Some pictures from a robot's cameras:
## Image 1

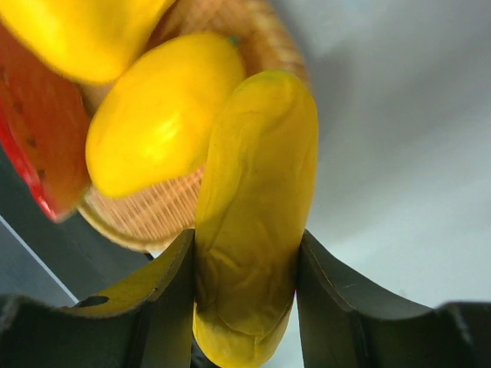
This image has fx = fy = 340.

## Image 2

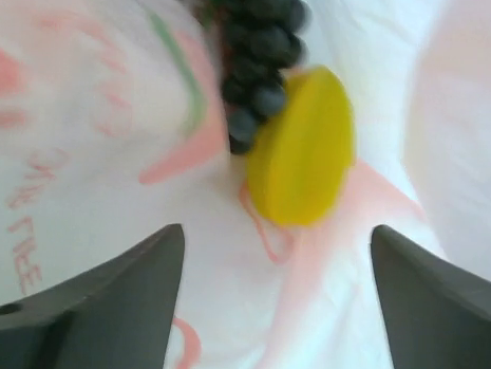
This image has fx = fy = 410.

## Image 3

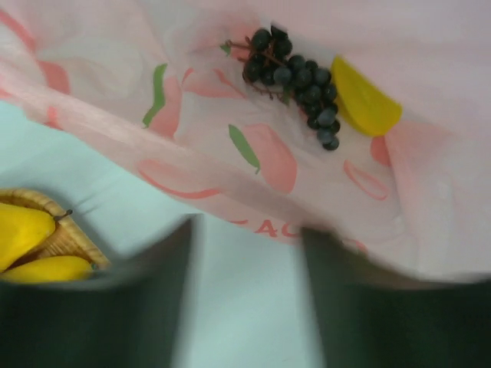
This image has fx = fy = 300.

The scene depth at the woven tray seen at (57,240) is 284mm.
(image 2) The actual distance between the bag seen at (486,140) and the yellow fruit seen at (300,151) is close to 298mm.
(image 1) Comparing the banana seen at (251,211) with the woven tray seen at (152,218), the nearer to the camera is the banana.
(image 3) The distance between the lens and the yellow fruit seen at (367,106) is 317mm.
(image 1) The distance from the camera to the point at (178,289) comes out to 99mm.
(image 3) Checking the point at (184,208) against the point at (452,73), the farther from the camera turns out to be the point at (452,73).
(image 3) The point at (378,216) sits 334mm from the camera.
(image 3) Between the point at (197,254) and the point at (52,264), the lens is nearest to the point at (197,254).
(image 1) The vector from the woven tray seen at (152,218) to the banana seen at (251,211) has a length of 160mm.
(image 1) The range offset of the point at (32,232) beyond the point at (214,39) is 173mm.
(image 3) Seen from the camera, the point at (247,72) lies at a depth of 320mm.
